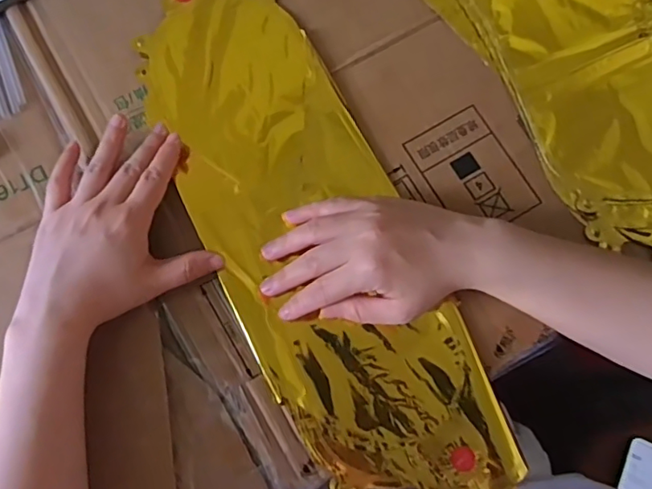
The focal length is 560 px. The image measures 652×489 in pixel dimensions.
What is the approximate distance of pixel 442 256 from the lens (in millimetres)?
357

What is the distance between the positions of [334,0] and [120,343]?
31.5cm

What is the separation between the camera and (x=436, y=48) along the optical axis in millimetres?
445

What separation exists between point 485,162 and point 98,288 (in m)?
0.288

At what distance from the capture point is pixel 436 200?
1.364ft

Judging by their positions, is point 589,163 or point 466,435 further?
point 589,163

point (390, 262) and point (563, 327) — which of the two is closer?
point (390, 262)

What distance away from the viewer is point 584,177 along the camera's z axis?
0.430m

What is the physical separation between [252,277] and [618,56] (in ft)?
1.103

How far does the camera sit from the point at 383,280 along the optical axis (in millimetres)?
352

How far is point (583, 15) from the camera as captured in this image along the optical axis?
0.459 m

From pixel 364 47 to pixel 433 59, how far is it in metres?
0.055

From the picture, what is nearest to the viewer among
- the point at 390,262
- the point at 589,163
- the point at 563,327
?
the point at 390,262

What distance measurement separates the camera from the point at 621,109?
0.450 meters

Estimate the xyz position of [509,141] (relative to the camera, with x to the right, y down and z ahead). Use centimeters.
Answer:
(13.8, -7.8, 43.0)

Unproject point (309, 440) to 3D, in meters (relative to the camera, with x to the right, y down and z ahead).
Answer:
(-0.011, 0.130, 0.373)

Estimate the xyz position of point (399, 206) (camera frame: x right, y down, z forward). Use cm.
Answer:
(5.0, -2.6, 38.4)

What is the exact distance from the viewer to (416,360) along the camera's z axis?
1.276ft

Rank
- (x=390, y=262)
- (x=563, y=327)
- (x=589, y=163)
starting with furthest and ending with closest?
(x=589, y=163) > (x=563, y=327) > (x=390, y=262)

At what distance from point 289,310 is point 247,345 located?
39 millimetres

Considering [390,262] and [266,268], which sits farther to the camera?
[266,268]

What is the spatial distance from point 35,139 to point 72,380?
0.186 metres

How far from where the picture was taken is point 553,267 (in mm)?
375
